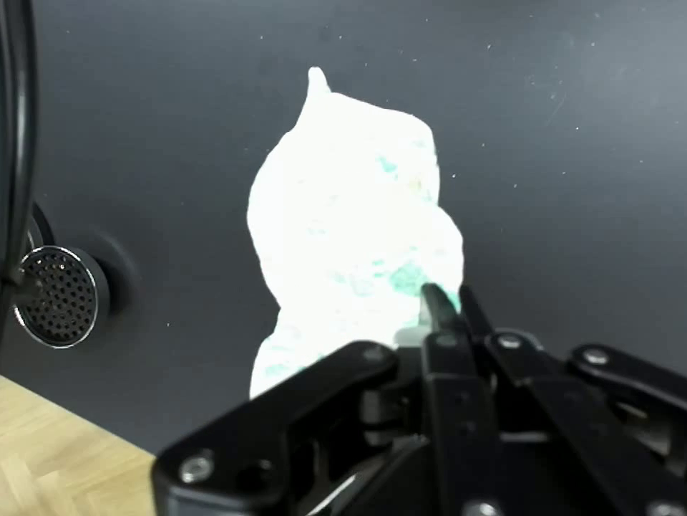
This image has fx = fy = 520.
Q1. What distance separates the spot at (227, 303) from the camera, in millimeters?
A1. 460 mm

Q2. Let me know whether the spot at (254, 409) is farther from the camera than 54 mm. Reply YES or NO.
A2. YES

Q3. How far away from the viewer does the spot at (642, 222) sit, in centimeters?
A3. 36.9 cm

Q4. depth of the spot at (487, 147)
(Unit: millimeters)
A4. 390 mm

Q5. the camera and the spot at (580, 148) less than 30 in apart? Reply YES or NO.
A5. YES

